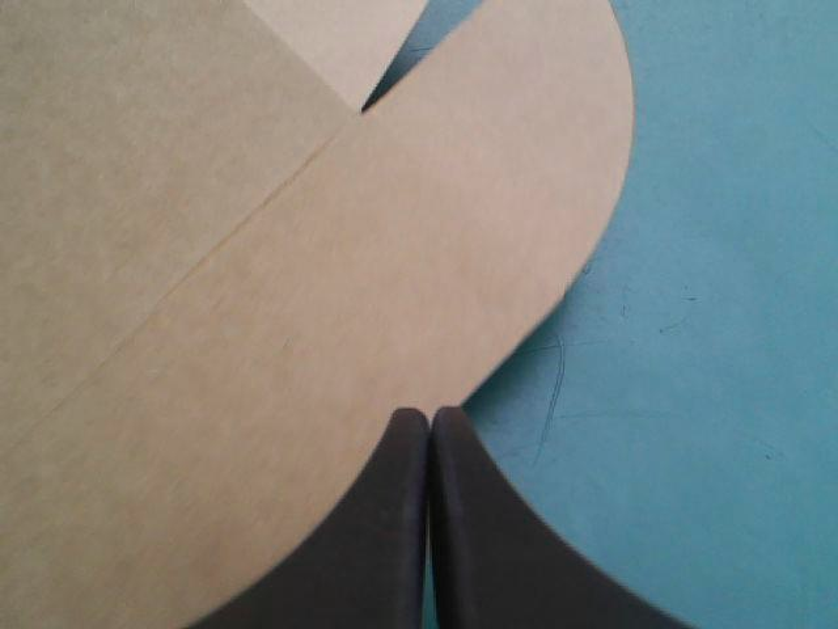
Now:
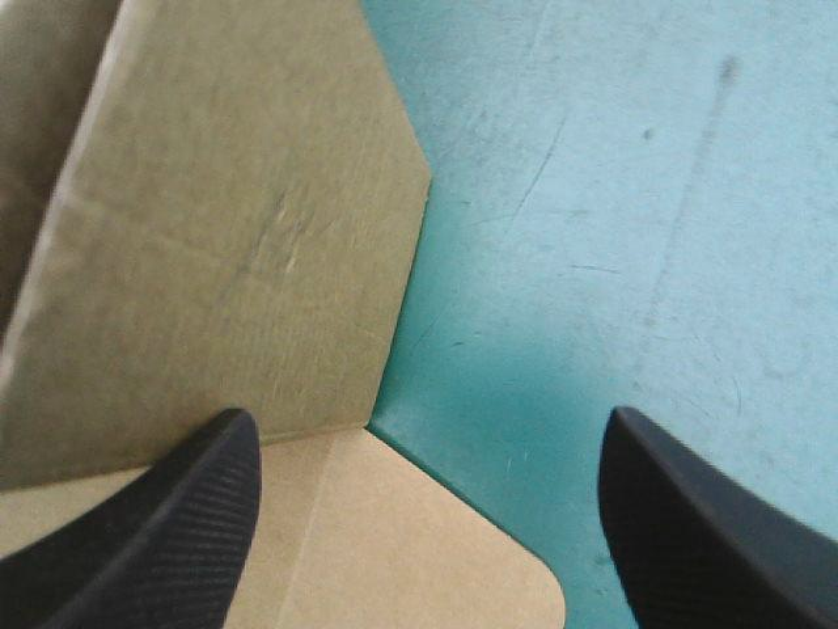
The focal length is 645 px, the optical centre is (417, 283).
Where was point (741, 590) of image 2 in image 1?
on the gripper
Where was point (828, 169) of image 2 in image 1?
out of view
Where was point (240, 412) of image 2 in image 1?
on the gripper
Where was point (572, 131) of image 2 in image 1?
out of view
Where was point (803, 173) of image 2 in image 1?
out of view
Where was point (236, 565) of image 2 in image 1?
on the gripper
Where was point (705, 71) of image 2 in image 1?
out of view
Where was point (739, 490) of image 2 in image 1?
on the gripper
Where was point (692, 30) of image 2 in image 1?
out of view
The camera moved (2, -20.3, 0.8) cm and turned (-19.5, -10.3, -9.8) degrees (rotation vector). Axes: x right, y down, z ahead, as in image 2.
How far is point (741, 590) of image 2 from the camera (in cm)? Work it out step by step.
In image 1: it moves with the camera, so can't triangulate
Estimated depth ≈ 7.2 cm
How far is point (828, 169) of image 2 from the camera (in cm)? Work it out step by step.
In image 1: out of view, so can't triangulate
Estimated depth ≈ 23.7 cm
